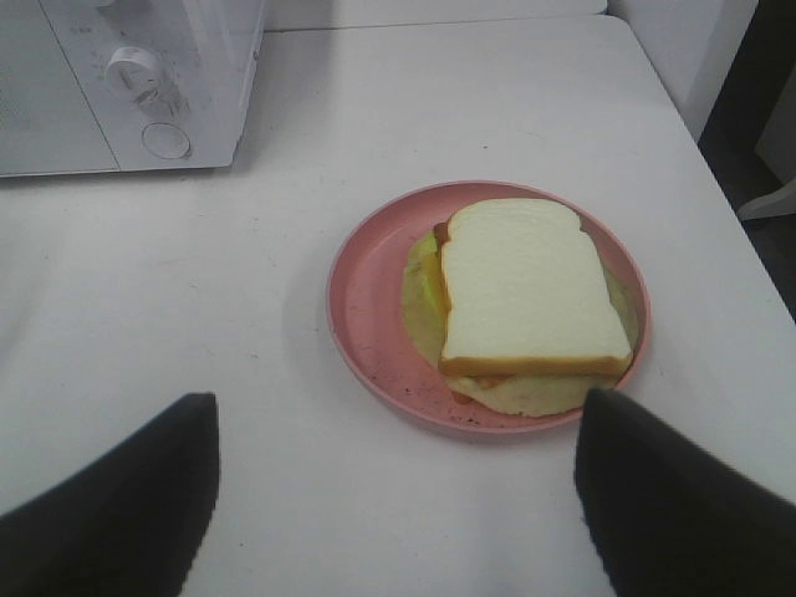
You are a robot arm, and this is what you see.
Is the sandwich seen at (534, 300) within a radius of 10 cm around the gripper fingertips? no
In this image, is the round pink plate seen at (367, 312) less than 21 cm from the tips of the fingers? no
